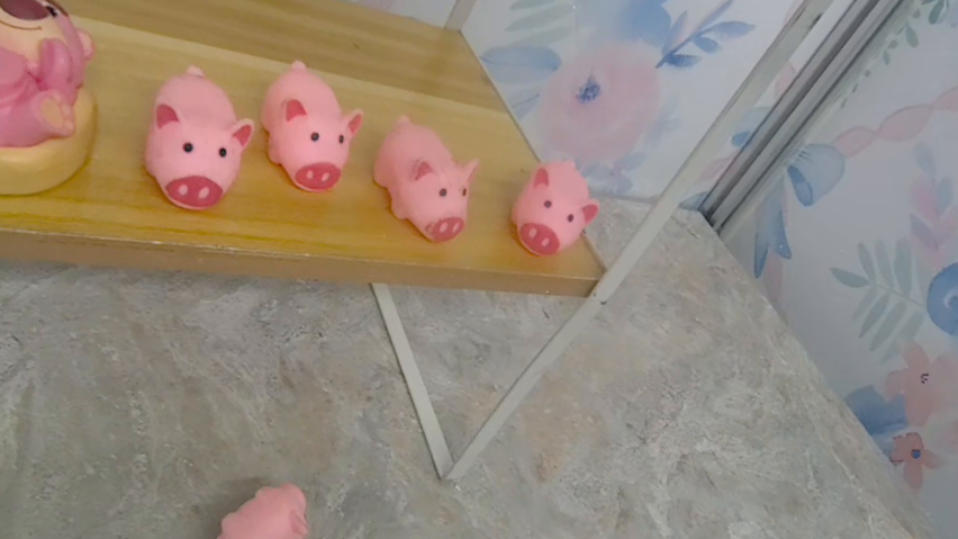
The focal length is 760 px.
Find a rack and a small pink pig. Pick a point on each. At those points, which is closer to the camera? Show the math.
Rack: at (166, 11), depth: about 33.3 cm
Small pink pig: at (309, 128), depth: about 27.8 cm
Compare the depths: 27.8 < 33.3
Closer to the camera: small pink pig
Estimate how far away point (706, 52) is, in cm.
74.6
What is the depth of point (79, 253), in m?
0.231
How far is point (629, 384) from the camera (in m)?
0.575
